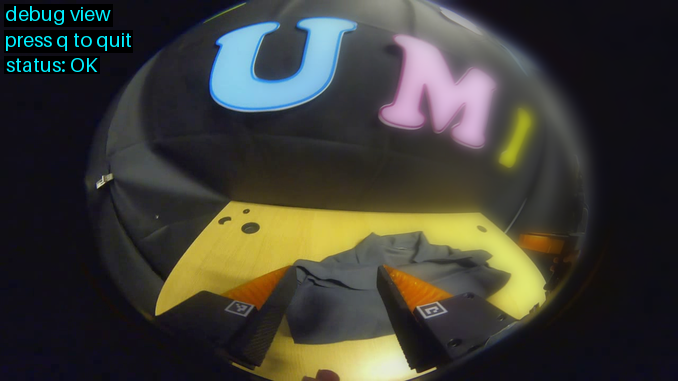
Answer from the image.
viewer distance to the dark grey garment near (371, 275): 31.3 centimeters
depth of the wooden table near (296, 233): 42.4 centimeters
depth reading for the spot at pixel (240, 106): 27.6 centimeters
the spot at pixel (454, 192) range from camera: 48.7 centimeters
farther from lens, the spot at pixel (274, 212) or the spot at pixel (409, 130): the spot at pixel (274, 212)
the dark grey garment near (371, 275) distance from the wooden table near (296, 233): 22.3 centimeters
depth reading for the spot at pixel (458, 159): 39.5 centimeters
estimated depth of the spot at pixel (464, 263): 31.2 centimeters
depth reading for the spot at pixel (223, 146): 34.4 centimeters
